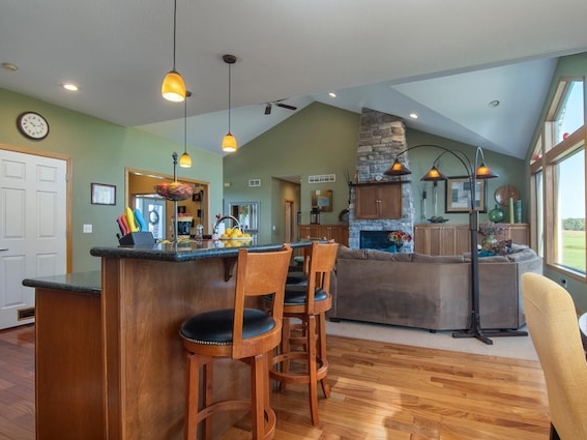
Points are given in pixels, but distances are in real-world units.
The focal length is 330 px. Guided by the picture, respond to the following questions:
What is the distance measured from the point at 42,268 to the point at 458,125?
6957 mm

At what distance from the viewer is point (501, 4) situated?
219cm

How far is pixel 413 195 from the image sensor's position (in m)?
7.84

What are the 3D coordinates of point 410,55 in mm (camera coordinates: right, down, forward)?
(1030, -1449, 2886)

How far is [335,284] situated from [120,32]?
3098mm

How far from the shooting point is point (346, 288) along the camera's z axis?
3.73 metres

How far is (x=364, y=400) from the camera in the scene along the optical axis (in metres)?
2.10

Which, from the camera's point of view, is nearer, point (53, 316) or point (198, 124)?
point (53, 316)

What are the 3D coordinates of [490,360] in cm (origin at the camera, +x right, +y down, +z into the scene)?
(163, 117, 272)

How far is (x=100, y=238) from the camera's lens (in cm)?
454

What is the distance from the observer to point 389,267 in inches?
139

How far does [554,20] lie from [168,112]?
4022mm

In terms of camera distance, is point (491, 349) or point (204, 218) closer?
point (491, 349)

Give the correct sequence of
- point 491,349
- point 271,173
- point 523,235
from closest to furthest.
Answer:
point 491,349 < point 523,235 < point 271,173

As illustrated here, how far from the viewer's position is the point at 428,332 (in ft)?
11.2

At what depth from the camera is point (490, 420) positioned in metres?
1.87

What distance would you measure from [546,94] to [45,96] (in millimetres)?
7068

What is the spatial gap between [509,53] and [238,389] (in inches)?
135

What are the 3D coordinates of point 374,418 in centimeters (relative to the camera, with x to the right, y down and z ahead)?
(47, 115, 191)

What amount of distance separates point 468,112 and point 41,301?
649cm

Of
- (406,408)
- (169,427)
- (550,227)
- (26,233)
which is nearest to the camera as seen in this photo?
(169,427)

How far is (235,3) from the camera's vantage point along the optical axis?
217cm

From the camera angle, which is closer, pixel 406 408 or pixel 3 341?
pixel 406 408
